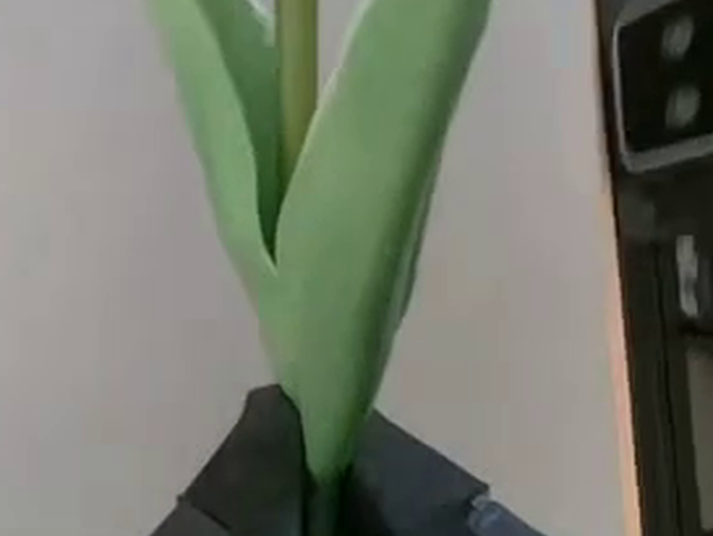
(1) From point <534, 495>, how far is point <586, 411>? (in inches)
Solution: 1.0 in.
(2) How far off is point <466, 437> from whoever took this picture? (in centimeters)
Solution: 22.2 cm.
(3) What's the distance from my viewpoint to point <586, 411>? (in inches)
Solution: 9.2 in.
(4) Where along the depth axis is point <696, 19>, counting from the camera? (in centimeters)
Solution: 21.8 cm.
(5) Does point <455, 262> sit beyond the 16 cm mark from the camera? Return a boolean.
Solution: True
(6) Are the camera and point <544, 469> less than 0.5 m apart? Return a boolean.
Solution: True
